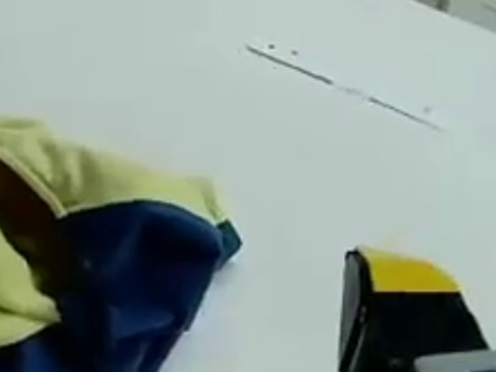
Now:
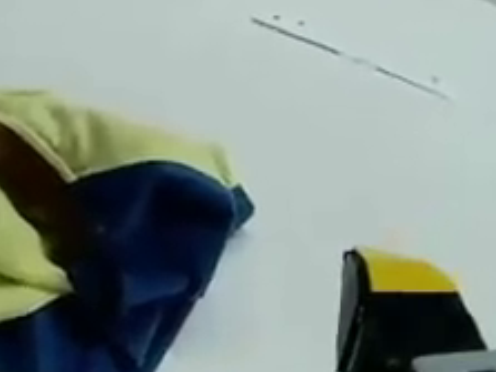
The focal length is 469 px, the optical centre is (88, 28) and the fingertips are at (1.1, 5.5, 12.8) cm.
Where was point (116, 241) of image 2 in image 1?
[105, 276]
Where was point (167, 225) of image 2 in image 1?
[154, 262]
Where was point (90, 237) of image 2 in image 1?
[78, 270]
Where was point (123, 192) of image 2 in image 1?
[112, 229]
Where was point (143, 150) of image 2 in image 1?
[131, 189]
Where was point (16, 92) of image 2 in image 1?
[9, 123]
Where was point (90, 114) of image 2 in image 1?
[81, 151]
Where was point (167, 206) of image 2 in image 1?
[155, 244]
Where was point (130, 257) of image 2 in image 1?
[117, 291]
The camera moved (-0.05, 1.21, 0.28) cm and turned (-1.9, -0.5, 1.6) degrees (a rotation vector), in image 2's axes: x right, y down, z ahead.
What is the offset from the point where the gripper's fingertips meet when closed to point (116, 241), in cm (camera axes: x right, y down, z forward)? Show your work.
Match in image 1: (105, 276)
Lens distortion: too large to triangulate
Depth by eye ≈ 20.7 cm
Right of the camera ≈ 1.3 cm
Down from the camera ≈ 10.1 cm
Offset = (right, down, depth) - fingertips = (1.3, 10.1, 20.7) - (1.1, 5.5, 12.8) = (0.2, 4.6, 7.9) cm
Between the fingers? no
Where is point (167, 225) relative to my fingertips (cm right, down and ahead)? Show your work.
Match in image 1: (154, 262)
Lens distortion: too large to triangulate
Depth by eye ≈ 20.9 cm
Right of the camera ≈ 3.8 cm
Down from the camera ≈ 9.4 cm
Offset = (right, down, depth) - fingertips = (3.8, 9.4, 20.9) - (1.1, 5.5, 12.8) = (2.7, 3.9, 8.1) cm
Between the fingers? no
